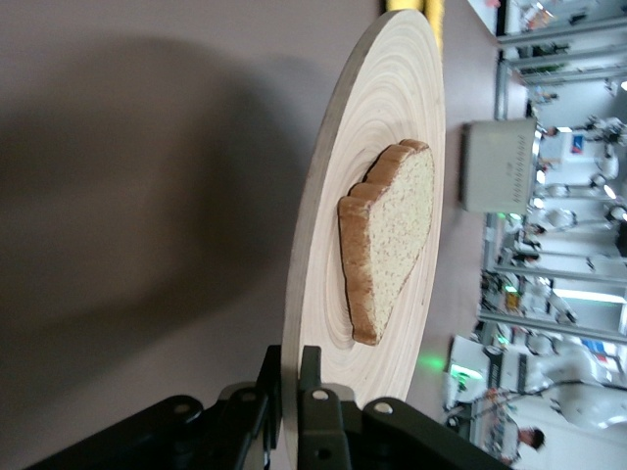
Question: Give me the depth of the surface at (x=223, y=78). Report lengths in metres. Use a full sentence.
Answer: The distance from the camera to the surface at (x=223, y=78) is 0.239 metres.

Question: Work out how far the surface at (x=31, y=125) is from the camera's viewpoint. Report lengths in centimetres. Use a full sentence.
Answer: The surface at (x=31, y=125) is at a depth of 15.0 centimetres.

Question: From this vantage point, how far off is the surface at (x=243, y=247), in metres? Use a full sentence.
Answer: From the lens, the surface at (x=243, y=247) is about 0.269 metres away.

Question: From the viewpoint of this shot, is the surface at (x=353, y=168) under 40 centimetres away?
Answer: Yes

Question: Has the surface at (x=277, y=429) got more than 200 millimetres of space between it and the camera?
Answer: No

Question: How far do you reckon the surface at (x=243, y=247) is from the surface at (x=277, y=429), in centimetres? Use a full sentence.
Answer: distance from the surface at (x=243, y=247) to the surface at (x=277, y=429) is roughly 15.3 centimetres

